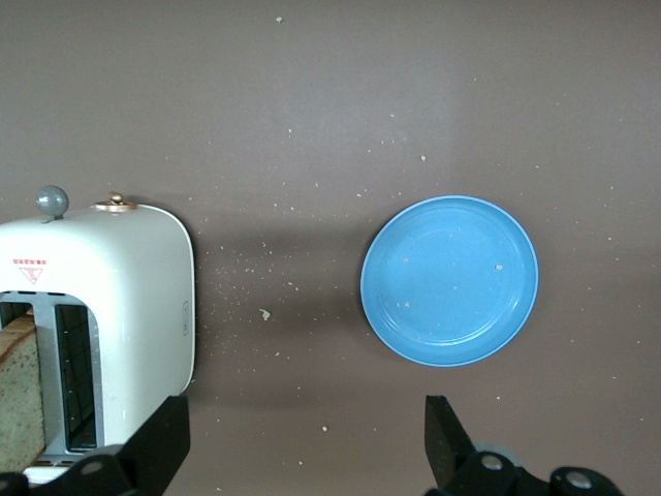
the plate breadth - 20.0cm.
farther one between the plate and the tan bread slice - The plate.
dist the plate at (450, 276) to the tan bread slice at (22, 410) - 41.5cm.
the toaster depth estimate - 29.8cm.
